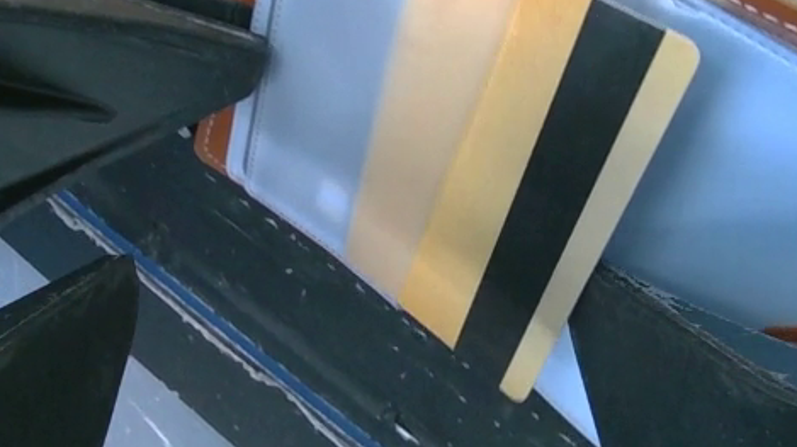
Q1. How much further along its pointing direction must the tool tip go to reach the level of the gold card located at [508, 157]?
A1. 0.010 meters.

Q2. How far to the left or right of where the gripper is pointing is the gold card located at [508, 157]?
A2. Right: 0.030 meters.

